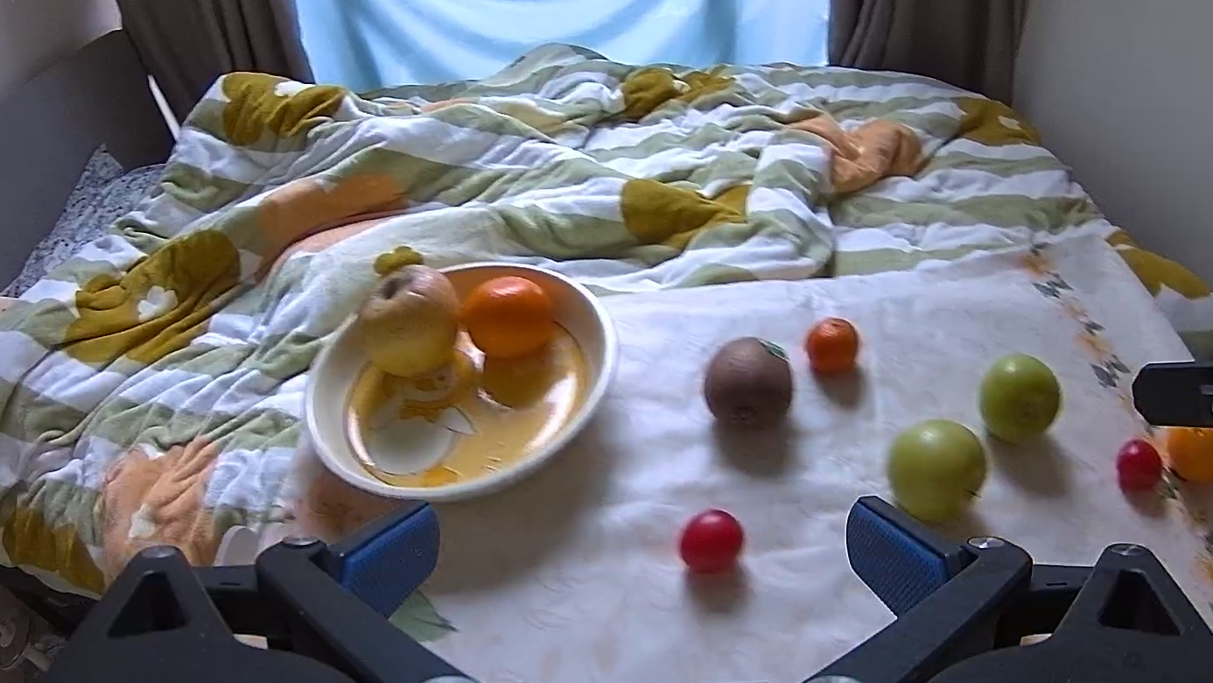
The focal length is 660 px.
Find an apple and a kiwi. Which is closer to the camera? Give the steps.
Apple: pixel (936, 466), depth ≈ 29.3 cm
Kiwi: pixel (751, 375), depth ≈ 35.1 cm
Comparison: 29.3 < 35.1
Closer: apple
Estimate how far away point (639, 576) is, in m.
0.31
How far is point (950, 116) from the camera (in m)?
1.02
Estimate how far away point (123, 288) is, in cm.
75.2
